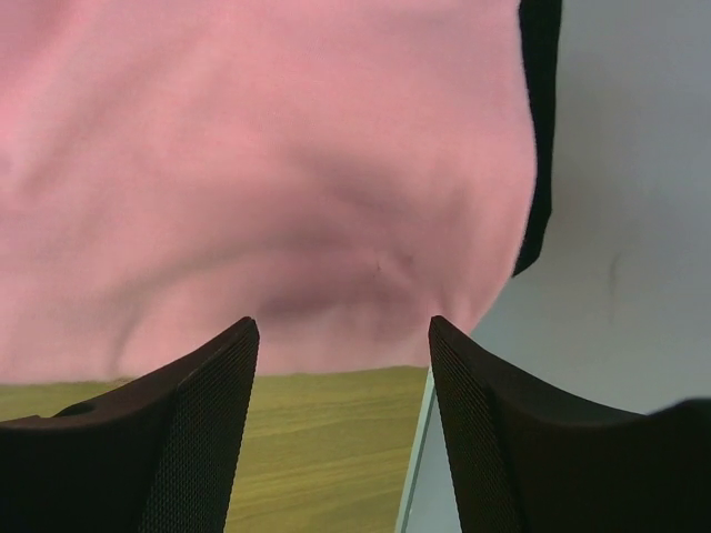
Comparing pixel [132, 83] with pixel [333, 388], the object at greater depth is pixel [333, 388].
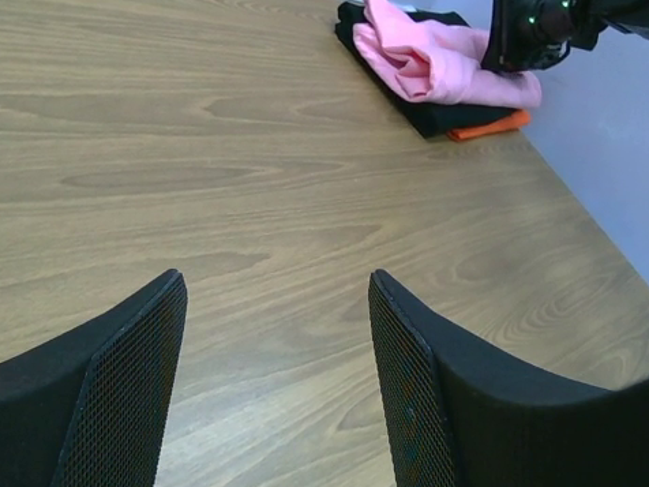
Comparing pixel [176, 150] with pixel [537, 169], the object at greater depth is pixel [537, 169].
